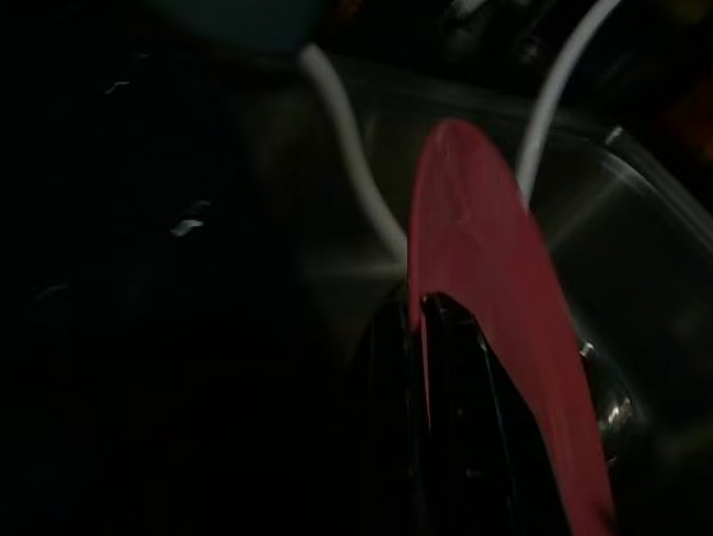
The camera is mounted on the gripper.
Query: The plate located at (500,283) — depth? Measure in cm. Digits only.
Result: 21.1
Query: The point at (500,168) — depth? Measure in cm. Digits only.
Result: 20.1
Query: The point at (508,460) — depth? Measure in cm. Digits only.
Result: 6.8
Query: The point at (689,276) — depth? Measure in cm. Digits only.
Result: 52.3
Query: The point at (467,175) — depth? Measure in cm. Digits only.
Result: 18.9
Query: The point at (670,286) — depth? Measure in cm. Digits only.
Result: 53.4
